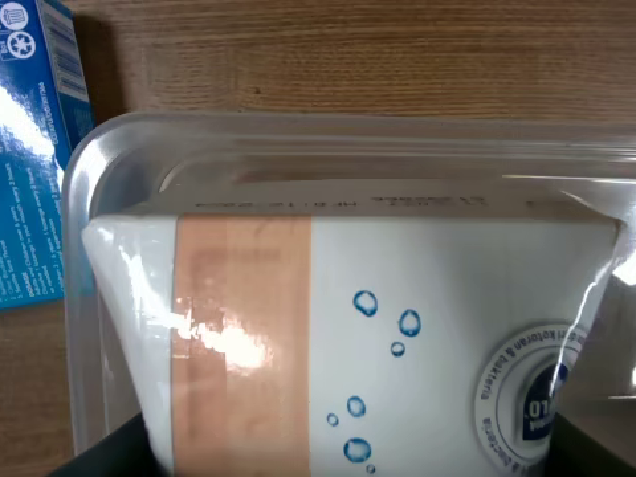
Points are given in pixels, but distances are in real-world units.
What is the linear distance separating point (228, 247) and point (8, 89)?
0.145m

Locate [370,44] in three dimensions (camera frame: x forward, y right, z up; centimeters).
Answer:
(18.7, 2.3, 8.5)

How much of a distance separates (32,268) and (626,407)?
0.281 meters

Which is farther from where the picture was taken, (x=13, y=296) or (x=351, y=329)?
(x=13, y=296)

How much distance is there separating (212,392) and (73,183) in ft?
0.233

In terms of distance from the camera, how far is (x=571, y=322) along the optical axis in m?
0.059

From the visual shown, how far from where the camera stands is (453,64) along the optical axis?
0.187 m

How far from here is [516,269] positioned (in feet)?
0.196

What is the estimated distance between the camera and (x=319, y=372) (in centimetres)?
6.3

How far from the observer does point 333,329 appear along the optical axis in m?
0.063

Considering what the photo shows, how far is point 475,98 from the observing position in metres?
0.189

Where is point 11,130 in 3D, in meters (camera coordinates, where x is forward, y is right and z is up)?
(0.161, -0.108, 0.038)

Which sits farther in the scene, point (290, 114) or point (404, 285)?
point (290, 114)

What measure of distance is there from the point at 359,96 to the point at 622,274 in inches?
6.05

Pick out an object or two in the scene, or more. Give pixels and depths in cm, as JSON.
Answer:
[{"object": "white packet", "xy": [433, 318], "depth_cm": 6.1}]

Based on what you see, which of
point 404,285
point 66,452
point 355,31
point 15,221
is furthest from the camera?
point 66,452

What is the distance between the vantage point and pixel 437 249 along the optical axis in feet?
0.199

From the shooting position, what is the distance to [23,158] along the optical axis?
16.2cm
